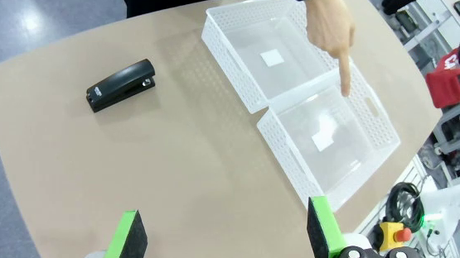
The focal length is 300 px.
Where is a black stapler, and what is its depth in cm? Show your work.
Position in the image: (121, 84)
Endpoints: (87, 101), (154, 70)
Apparent size = √((154 - 87)² + (101 - 70)²) = 74 px
Real size ≈ 11.9 cm
Depth = focal length × real size / apparent size = 300 × 11.9 / 74 = 48.2 cm
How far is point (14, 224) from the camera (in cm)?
110.1
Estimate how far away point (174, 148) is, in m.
0.495
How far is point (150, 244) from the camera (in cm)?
42.4
